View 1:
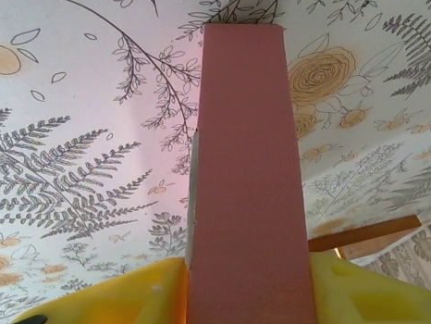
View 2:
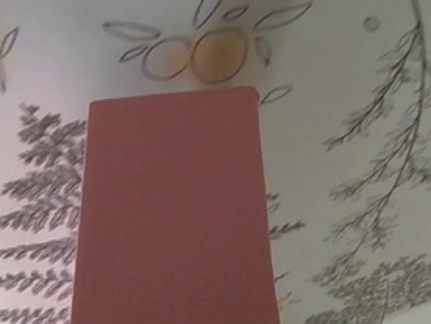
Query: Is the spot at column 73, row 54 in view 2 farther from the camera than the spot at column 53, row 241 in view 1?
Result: No
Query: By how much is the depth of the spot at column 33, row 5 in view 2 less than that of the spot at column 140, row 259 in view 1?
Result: 24.1 cm
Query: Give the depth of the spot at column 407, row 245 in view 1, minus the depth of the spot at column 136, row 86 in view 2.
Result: 60.5 cm
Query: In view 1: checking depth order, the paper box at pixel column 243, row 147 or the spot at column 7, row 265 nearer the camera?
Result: The paper box at pixel column 243, row 147
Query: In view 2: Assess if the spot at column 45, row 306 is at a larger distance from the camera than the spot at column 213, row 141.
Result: Yes
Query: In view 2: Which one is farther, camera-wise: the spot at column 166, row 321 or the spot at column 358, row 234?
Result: The spot at column 358, row 234
